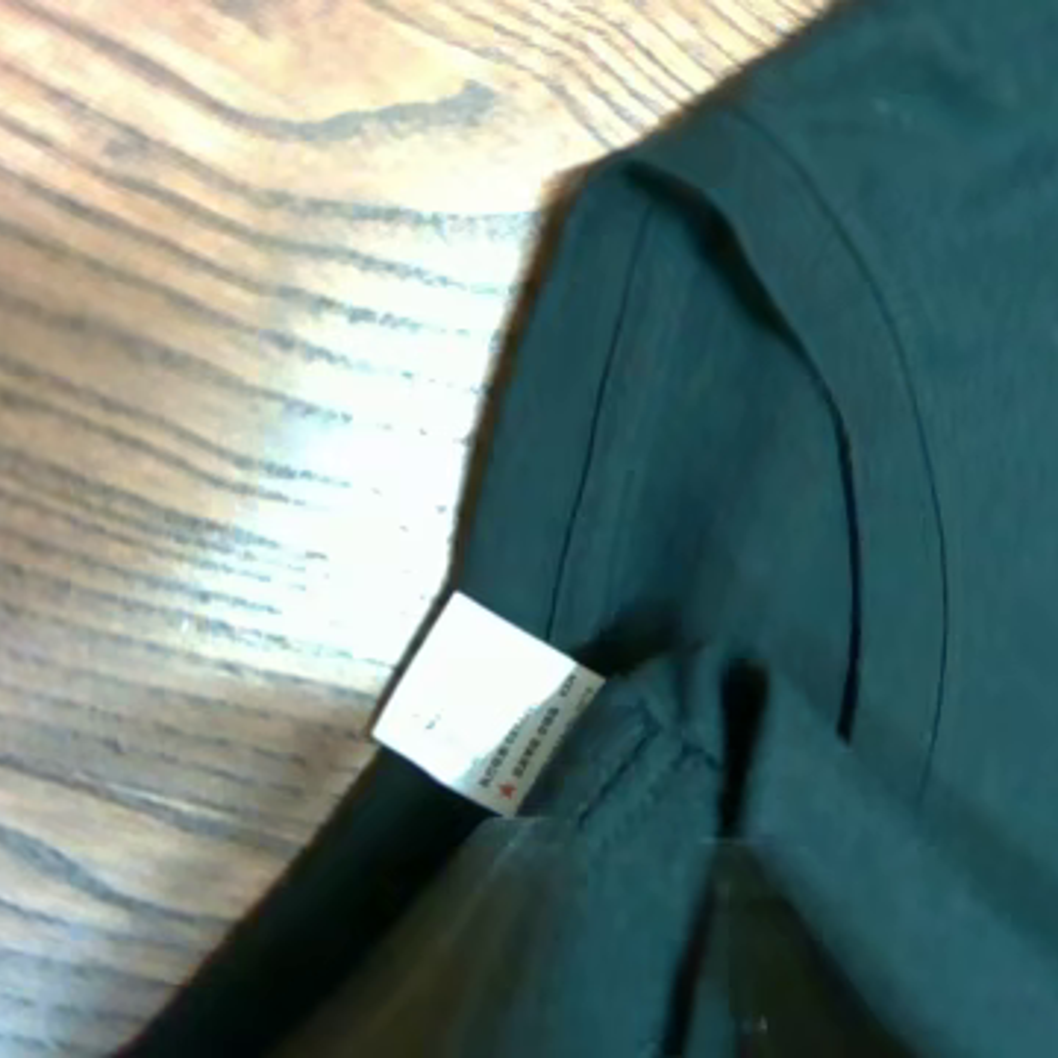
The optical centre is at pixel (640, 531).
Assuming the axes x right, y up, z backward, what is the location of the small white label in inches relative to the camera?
(-0.9, -1.0, -5.9)

